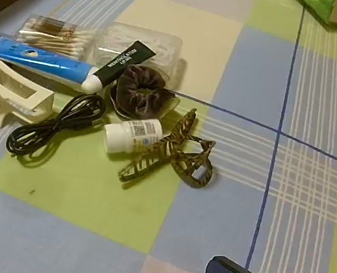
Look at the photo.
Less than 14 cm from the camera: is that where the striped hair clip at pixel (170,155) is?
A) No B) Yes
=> A)
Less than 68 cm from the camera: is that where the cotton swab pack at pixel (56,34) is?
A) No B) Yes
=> B)
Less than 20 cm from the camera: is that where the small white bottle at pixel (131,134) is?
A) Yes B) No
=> B)
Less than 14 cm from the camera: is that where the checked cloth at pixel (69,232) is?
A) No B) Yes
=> A)
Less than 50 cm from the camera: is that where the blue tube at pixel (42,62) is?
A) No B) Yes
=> B)
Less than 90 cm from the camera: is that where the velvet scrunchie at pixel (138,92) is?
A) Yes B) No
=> A)
